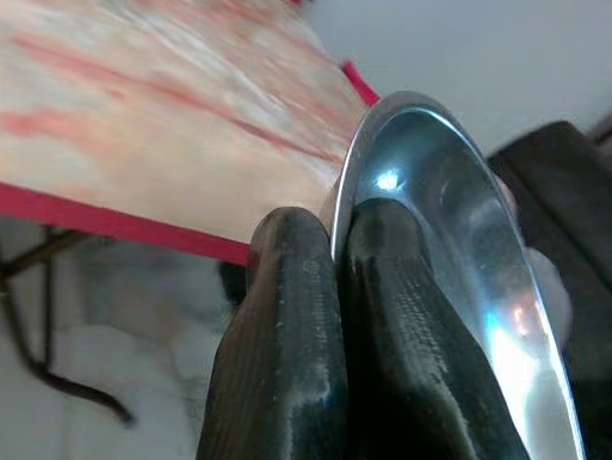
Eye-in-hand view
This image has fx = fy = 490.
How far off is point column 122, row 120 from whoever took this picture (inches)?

About 11.0 in from the camera.

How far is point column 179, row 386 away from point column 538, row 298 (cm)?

Looks like 92.7 cm.

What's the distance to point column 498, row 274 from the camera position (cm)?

I'd estimate 21.9 cm.

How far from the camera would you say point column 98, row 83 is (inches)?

Approximately 11.5 in.

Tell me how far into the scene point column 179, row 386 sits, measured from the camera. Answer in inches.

Somewhere near 40.0 in.

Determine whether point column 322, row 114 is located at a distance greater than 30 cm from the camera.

yes

